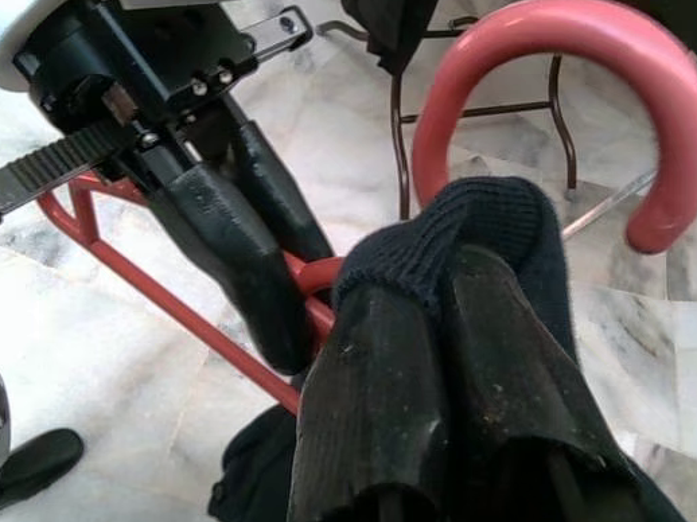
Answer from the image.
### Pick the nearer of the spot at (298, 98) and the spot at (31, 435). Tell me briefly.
The spot at (31, 435) is nearer.

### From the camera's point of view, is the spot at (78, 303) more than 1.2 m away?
no

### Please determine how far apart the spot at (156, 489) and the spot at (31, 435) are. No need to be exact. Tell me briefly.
I'd say 0.19 m.

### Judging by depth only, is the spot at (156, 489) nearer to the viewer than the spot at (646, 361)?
yes

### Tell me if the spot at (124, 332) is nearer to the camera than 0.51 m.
no

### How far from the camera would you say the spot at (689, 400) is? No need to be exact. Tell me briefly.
Around 0.98 m.

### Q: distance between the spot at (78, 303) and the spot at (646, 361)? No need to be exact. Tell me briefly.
The distance is about 1.01 m.

